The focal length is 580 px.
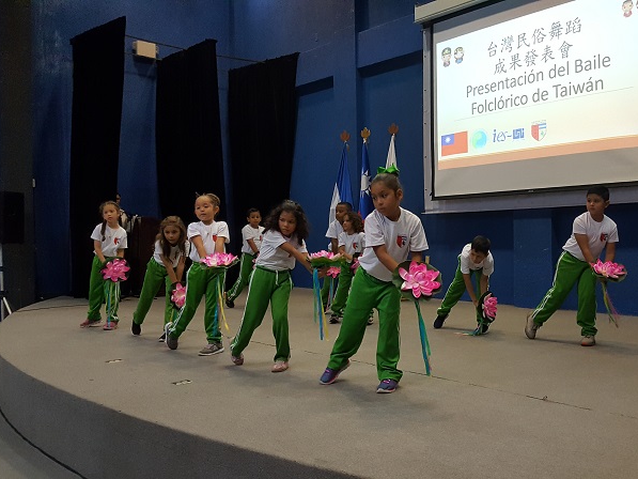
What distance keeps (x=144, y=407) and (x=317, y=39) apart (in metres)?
7.84

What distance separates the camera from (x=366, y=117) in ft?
28.7

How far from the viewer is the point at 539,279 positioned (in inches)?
265

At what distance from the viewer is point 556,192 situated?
253 inches

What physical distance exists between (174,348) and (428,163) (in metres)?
4.56

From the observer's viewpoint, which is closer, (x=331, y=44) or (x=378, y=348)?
(x=378, y=348)

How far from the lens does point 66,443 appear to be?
114 inches

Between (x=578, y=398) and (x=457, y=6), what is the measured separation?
5.67m

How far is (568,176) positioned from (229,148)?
601 cm

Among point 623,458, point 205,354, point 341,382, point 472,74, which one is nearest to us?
point 623,458

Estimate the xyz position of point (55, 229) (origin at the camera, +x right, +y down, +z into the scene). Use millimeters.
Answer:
(-3921, -151, 8765)

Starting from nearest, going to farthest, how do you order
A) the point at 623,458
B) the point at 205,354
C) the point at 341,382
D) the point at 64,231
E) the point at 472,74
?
the point at 623,458 < the point at 341,382 < the point at 205,354 < the point at 472,74 < the point at 64,231

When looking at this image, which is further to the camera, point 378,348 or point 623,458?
point 378,348

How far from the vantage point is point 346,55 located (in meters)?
8.78

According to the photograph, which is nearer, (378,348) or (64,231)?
(378,348)

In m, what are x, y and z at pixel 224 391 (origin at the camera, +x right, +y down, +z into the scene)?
(-0.48, 0.78, 3.01)

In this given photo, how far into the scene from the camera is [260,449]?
211 centimetres

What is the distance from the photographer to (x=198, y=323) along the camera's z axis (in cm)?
568

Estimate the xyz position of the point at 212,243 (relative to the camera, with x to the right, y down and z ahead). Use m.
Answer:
(-0.79, 0.03, 4.35)

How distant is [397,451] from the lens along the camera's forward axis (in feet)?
6.83

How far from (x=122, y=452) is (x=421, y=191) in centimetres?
613

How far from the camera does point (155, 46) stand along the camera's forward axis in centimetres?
951

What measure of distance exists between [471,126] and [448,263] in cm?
181
